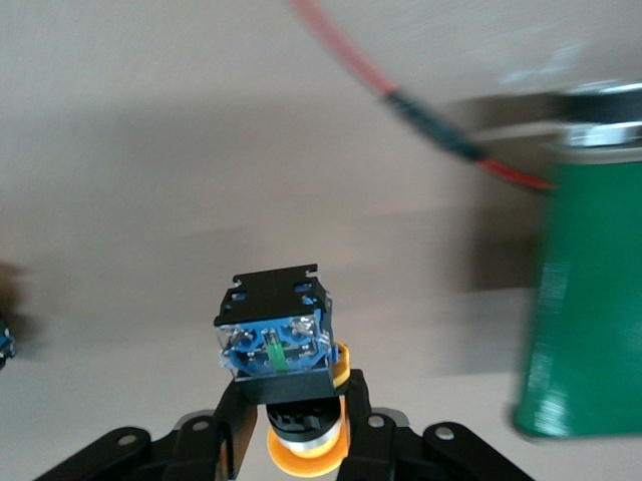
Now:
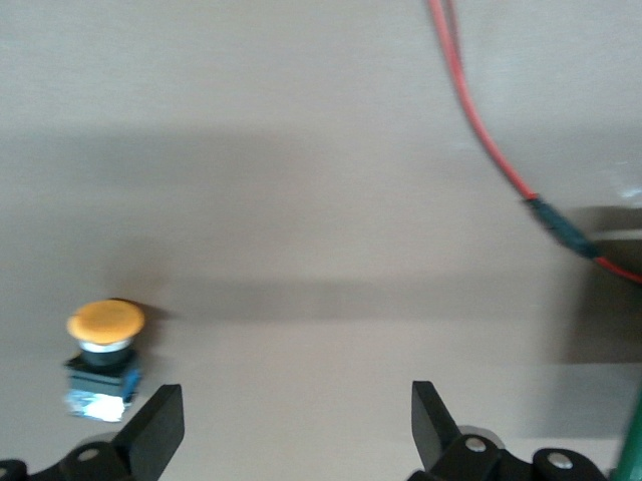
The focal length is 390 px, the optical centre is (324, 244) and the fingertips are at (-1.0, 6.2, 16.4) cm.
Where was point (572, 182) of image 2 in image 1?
[437, 69]
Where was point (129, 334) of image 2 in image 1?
out of view
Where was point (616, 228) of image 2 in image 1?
[506, 123]
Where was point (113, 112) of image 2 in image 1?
out of view
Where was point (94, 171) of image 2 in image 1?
out of view
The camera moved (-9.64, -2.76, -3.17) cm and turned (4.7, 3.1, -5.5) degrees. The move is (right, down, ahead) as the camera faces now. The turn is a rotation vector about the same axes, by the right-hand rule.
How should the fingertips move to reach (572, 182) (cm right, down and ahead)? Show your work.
Match in image 1: (437, 69)
Lens distortion: small
Without the rotation = (437, 69) rotated by (-4.7, -3.1, 5.5) degrees = (425, 118)
Shift in x = 425 - 572 = -147 px
Pixels from centre = 425 - 324 = 101 px
Depth = (focal length × move right - pixels from centre × move ahead) / shift = (390 × (-9.64) - 101 × (-3.17)) / (-147) = (-3759.6 - (-320.17)) / (-147) = -3439.43 / (-147) = 23.4 cm
Right of the camera ≈ 15.1 cm
Down from the camera ≈ -3.8 cm
Offset = (right, down, depth) - fingertips = (15.1, -3.8, 23.4) - (-1.0, 6.2, 16.4) = (16.1, -10.0, 7.0) cm
Would the fingertips close on that exact spot? no
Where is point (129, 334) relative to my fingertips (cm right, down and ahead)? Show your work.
Match in image 1: out of view, so can't triangulate
Depth by eye ≈ 23.9 cm
Right of the camera = (x - centre x) × depth / focal length = (129 - 324) × 23.9 / 390 = -11.9 cm
Down from the camera = (y - centre y) × depth / focal length = (334 - 244) × 23.9 / 390 = 5.5 cm
Offset = (right, down, depth) - fingertips = (-11.9, 5.5, 23.9) - (-1.0, 6.2, 16.4) = (-10.9, -0.7, 7.5) cm
Would the fingertips close on that exact spot? no
